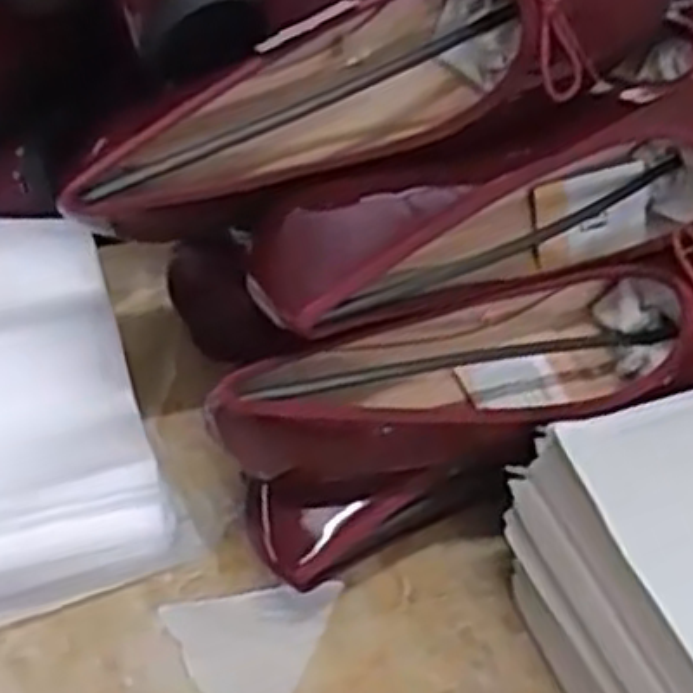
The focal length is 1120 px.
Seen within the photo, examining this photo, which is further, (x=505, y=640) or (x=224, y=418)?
(x=505, y=640)

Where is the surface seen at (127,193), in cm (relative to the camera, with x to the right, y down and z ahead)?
(-8.4, -5.8, 42.9)

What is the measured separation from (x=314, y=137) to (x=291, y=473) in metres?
0.141

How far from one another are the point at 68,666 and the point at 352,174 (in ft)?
0.771

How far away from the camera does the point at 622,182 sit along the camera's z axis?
482 mm

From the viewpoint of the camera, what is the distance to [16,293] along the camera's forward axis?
56.4 cm

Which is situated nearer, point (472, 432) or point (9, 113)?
point (472, 432)

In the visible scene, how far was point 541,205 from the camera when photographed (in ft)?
1.598

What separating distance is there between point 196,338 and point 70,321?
70 millimetres

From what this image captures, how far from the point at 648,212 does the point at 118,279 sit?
31.8 centimetres

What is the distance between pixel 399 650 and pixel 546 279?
16.9 centimetres

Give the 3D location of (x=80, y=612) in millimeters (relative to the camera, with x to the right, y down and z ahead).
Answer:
(-115, 115, 477)

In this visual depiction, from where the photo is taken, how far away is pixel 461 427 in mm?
443

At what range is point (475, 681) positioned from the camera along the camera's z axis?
1.542 ft

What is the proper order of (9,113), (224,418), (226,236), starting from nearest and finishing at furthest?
(224,418)
(226,236)
(9,113)

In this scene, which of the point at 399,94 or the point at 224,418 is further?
the point at 399,94

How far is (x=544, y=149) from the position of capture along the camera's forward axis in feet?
1.500

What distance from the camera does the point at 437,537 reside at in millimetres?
514

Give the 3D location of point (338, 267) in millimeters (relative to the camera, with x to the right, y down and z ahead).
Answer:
(-3, -32, 458)

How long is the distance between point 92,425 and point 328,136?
16.7cm

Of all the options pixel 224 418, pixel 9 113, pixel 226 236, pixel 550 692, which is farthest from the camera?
pixel 9 113

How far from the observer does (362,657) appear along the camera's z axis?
0.472m

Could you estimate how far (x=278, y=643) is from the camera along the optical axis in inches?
18.59
